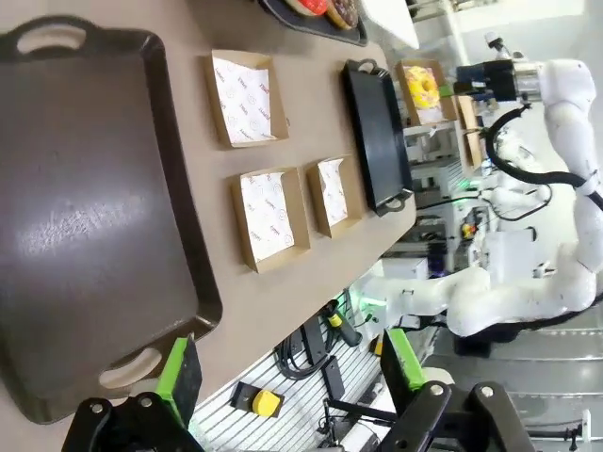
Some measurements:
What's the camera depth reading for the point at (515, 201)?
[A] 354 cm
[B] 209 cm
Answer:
[B]
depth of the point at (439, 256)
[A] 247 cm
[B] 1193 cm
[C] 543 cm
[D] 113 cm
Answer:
[A]
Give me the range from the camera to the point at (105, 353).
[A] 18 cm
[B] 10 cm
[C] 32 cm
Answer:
[C]
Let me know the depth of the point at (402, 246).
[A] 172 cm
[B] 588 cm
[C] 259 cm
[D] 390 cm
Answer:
[C]
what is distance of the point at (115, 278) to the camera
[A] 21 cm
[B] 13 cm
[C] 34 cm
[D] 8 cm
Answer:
[C]
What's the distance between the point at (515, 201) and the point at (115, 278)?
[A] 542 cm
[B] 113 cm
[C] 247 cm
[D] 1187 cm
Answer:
[C]
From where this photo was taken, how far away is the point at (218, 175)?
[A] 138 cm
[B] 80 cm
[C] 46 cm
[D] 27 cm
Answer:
[C]
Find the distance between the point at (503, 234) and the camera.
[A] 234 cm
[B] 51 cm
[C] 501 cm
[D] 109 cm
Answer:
[A]
